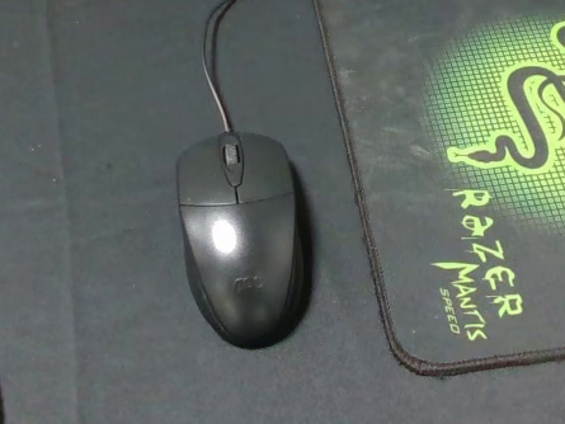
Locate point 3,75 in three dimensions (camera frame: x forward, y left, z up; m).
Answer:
(0.443, 0.161, 0.079)

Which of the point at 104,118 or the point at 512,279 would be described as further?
the point at 104,118

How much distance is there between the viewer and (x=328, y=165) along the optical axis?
0.413m

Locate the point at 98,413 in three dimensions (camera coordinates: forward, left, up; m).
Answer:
(0.347, 0.081, -0.089)

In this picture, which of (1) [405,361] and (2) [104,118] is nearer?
(1) [405,361]

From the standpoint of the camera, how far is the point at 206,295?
1.154 ft

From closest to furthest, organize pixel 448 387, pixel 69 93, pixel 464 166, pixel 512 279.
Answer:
pixel 448 387, pixel 512 279, pixel 464 166, pixel 69 93

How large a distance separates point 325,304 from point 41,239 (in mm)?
146

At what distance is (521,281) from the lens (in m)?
0.377

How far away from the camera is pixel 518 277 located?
378 mm

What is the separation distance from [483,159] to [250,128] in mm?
127

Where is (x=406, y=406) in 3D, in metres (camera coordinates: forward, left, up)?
(0.349, -0.055, -0.087)

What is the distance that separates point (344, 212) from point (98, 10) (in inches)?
8.01

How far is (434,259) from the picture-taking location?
0.383m

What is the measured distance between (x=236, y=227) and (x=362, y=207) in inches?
3.01

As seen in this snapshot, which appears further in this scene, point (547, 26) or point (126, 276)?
point (547, 26)

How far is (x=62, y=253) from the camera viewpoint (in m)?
0.386

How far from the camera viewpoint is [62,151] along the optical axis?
41.6 cm

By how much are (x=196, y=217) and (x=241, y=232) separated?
0.023m

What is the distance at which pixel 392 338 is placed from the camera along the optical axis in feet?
1.195

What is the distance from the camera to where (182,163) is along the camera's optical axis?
38.2cm

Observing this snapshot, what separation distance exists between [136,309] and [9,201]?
3.67 inches

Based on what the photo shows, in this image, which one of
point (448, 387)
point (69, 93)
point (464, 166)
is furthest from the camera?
point (69, 93)
